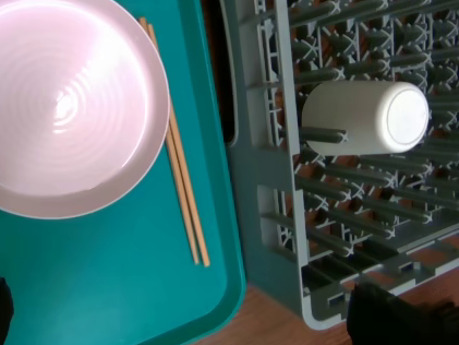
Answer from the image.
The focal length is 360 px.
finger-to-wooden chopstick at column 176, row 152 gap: 25 cm
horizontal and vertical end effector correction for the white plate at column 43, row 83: 11 cm to the left, 1 cm up
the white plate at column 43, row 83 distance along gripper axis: 22 cm
